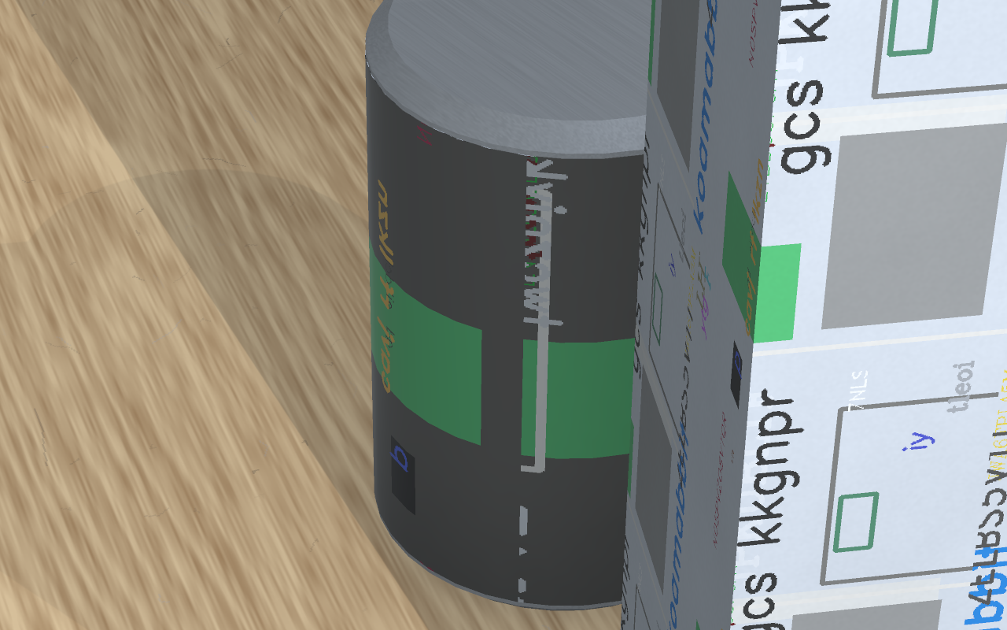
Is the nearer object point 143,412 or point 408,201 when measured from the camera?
point 408,201

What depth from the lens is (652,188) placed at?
0.417m

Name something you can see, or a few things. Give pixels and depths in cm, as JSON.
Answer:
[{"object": "can", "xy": [506, 287], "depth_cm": 47.7}]

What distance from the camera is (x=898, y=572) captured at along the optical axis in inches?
15.29

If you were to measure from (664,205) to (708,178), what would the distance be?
32mm

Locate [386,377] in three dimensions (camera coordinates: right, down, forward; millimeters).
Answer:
(-22, 12, 512)

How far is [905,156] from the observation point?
34.6cm

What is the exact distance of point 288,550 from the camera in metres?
0.537

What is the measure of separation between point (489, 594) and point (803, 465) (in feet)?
0.510

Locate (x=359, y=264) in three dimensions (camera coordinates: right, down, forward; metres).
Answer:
(-0.032, -0.011, 0.616)

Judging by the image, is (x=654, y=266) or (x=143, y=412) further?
(x=143, y=412)

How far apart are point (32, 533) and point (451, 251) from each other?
0.385 feet

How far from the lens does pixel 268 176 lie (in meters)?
0.644

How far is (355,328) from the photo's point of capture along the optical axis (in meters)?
0.596

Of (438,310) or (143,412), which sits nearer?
(438,310)

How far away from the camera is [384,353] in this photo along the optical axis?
510 mm

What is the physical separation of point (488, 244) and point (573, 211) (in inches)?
0.68

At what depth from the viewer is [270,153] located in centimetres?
65.3
